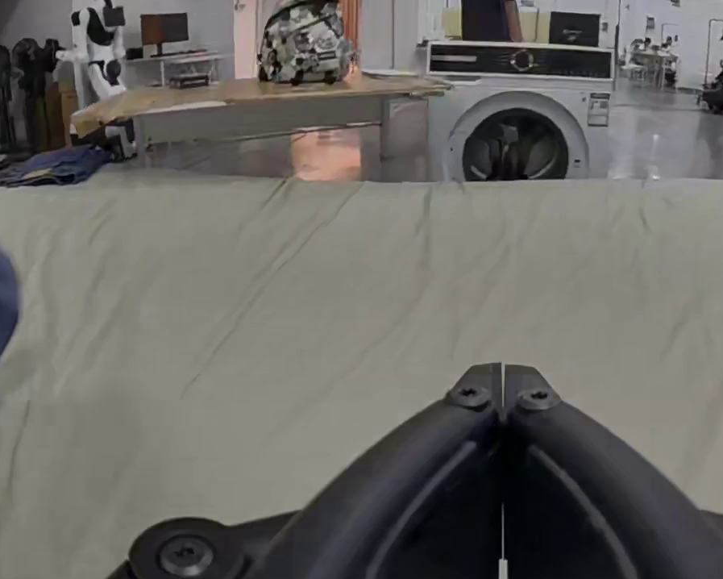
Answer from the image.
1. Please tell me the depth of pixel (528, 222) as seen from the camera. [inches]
27.1 in
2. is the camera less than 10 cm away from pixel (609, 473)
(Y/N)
Y
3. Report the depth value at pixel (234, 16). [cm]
535.7 cm
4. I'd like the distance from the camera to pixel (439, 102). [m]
1.308 m
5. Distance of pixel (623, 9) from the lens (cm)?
554.7 cm
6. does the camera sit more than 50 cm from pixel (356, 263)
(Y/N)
Y
